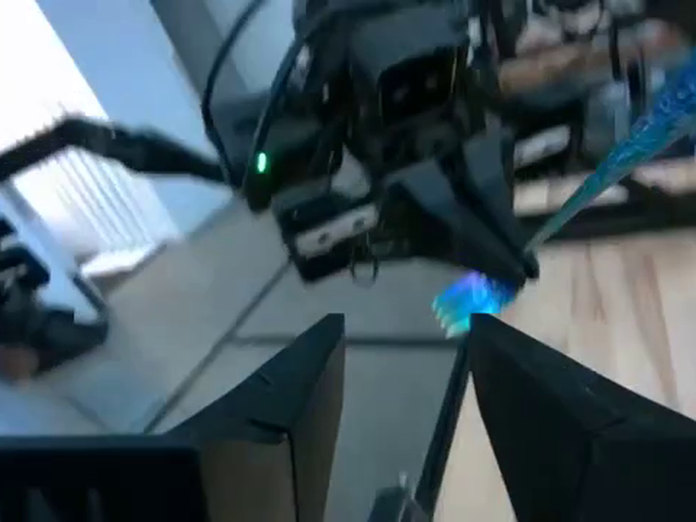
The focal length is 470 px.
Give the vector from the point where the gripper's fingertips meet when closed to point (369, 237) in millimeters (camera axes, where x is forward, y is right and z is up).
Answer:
(143, -5, 31)

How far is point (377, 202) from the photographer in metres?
0.239

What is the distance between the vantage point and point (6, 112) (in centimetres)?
270.3

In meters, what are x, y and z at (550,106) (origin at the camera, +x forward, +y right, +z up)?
(0.255, 0.112, 0.086)

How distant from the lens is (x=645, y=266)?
0.507 metres

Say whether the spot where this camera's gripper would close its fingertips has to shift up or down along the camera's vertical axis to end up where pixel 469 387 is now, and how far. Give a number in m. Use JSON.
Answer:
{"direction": "down", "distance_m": 0.108}

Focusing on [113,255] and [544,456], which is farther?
[113,255]

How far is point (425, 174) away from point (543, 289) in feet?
1.241

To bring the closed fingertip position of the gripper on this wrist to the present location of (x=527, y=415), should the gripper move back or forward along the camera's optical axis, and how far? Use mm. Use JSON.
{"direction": "back", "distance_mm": 31}

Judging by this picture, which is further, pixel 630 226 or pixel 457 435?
pixel 630 226

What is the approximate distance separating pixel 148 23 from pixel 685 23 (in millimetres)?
3385

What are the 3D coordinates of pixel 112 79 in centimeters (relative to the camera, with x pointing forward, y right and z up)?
(296.4, -144.7, 112.1)

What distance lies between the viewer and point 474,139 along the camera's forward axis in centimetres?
23.0

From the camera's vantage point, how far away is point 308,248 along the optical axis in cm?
24.8

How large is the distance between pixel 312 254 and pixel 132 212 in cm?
322.0

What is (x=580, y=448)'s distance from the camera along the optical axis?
0.062 meters

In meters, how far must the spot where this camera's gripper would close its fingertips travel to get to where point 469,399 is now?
0.379

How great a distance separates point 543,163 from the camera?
0.894 feet

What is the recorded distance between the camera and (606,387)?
0.070 m

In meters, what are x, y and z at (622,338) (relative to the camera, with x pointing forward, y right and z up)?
(0.440, 0.265, -0.075)

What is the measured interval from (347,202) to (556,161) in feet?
0.425

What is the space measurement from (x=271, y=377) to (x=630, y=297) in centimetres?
51.0

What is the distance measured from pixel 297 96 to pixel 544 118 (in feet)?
0.467

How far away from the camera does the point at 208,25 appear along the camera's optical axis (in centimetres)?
320.3

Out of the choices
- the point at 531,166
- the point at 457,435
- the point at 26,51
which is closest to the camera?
the point at 531,166

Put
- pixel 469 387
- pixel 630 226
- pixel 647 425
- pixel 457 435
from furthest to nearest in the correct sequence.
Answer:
1. pixel 630 226
2. pixel 469 387
3. pixel 457 435
4. pixel 647 425

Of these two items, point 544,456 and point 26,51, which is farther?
point 26,51
